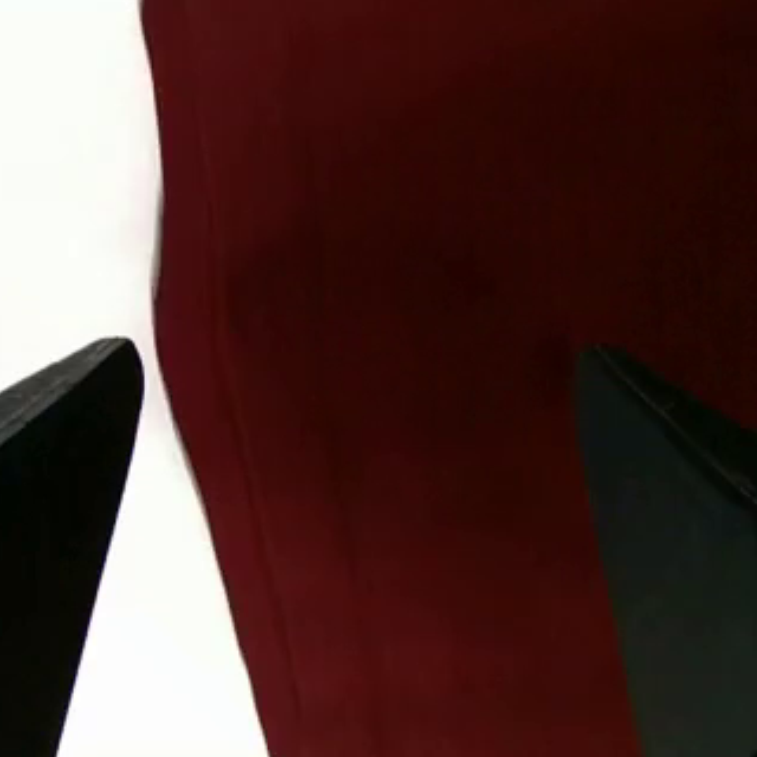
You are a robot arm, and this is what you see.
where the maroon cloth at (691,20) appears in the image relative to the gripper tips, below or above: above
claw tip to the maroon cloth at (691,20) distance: 7.7 cm
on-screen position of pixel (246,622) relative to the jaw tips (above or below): below
